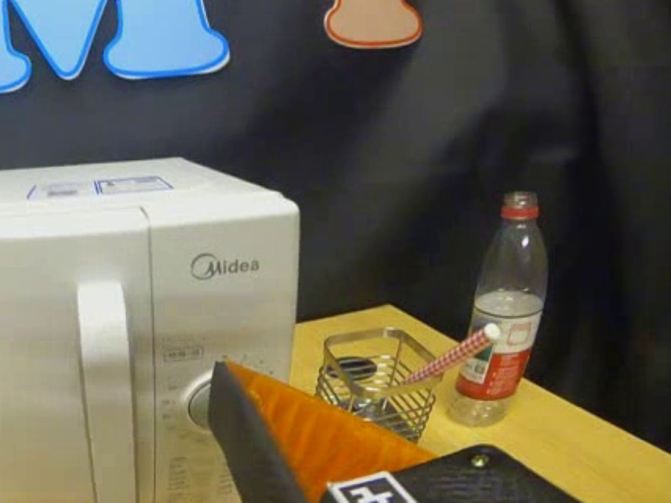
Prompt: Say which is nearer to the lens: the spot at pixel column 197, row 469 or the striped stick at column 454, row 354.
Response: The spot at pixel column 197, row 469.

Prompt: Ranking the spot at pixel column 453, row 231 and the spot at pixel column 211, row 456 by distance from the camera, which comes out farther?
Response: The spot at pixel column 453, row 231.

Prompt: Say how far the striped stick at column 454, row 354 is from the spot at pixel column 453, row 231. Give it in centimeters. Write numbers in words.
Response: Thirty-eight centimetres.

